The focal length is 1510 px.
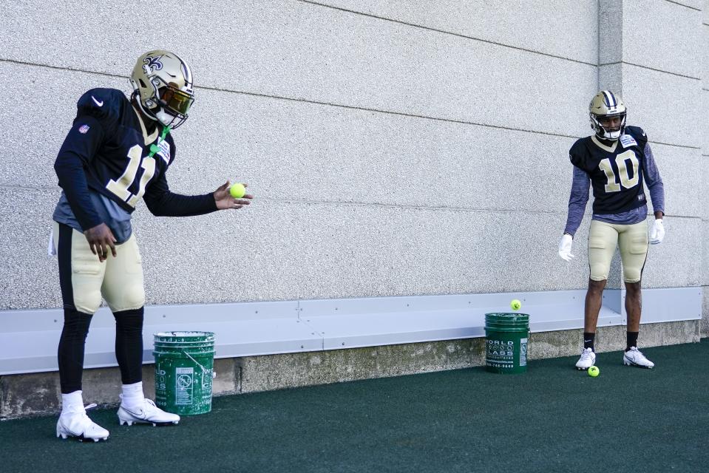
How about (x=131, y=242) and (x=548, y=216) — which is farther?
(x=548, y=216)

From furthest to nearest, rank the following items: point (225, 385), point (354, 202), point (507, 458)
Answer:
point (354, 202) → point (225, 385) → point (507, 458)

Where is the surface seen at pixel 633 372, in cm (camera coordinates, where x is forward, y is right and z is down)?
(1167, 215, 105)

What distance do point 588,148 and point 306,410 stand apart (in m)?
4.25

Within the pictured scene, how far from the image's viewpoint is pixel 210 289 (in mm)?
9883

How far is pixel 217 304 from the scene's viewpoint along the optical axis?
9781mm

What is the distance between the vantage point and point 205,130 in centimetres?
984

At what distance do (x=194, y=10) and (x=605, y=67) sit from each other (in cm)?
581

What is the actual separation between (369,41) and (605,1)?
3.87 metres

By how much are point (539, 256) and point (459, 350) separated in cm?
199

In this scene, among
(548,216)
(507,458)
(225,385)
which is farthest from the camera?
(548,216)

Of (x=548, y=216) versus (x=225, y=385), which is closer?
(x=225, y=385)

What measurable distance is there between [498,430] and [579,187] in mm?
4588

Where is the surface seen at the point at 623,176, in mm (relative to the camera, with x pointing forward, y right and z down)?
(11859, 2108, -472)

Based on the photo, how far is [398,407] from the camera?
8.91 m

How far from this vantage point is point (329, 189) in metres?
11.0

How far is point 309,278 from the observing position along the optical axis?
35.3 ft

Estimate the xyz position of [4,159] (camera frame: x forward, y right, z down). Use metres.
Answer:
(8.48, -1.96, -0.43)

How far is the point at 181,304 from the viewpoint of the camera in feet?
31.5

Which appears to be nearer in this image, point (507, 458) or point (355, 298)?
point (507, 458)

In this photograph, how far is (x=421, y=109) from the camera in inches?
473

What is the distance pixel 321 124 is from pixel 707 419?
377 cm

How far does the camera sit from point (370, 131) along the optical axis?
1141 centimetres
